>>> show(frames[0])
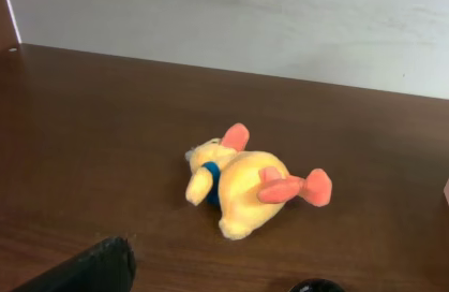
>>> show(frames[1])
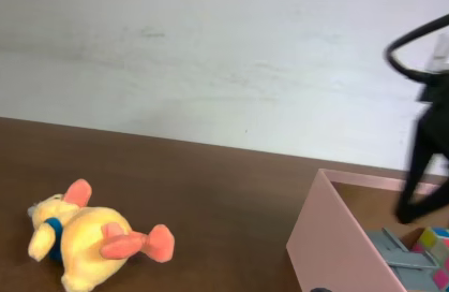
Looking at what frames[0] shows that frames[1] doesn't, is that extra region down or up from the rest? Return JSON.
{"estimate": "down"}
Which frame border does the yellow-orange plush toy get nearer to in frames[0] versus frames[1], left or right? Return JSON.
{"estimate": "right"}
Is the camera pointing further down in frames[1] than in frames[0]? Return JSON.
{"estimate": "no"}
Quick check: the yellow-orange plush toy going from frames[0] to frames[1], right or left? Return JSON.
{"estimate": "left"}
